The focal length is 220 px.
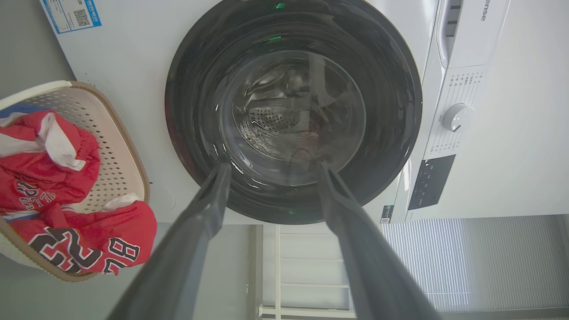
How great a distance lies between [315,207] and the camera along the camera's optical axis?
52.4 cm

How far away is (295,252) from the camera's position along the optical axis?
2.07 meters

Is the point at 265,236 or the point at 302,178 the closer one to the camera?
the point at 302,178

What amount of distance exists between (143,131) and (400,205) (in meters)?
0.65

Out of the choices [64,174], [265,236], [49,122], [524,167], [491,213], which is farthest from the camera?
[265,236]

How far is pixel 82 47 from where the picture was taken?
16.31 inches

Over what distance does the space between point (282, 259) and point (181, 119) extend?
1.97 meters

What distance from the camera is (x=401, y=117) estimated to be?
40.5 cm

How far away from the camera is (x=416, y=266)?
5.866ft

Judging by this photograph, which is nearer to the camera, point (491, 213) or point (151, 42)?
point (151, 42)

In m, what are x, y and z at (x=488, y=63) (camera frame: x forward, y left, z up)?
(0.386, -0.382, 0.171)

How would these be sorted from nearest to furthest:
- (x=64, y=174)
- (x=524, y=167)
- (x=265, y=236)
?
(x=64, y=174) → (x=524, y=167) → (x=265, y=236)

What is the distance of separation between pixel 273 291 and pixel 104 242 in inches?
79.78

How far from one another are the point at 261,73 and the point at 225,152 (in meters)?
0.19

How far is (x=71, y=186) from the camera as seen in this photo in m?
0.40

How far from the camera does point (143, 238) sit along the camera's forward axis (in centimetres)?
40.2

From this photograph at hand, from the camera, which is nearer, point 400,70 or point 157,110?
point 400,70

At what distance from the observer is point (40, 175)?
1.111 feet

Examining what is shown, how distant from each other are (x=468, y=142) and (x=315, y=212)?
0.38m

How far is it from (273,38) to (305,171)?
305 millimetres

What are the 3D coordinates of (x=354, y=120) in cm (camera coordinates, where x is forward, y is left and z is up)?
(45.2, -14.7, 7.1)

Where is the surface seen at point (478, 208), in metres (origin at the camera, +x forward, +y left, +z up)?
(0.590, -0.547, -0.152)

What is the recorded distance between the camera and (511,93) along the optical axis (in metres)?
0.41
